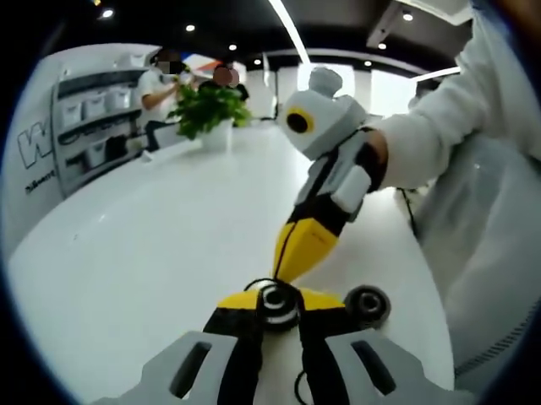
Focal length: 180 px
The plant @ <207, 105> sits 56.9cm from the camera.
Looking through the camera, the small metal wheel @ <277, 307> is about 11.3cm away.
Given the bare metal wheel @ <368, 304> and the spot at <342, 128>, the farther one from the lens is the spot at <342, 128>.
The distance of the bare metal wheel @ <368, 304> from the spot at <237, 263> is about 13.2cm.
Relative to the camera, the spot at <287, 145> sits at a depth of 73.5cm.
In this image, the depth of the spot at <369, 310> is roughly 10.4cm.
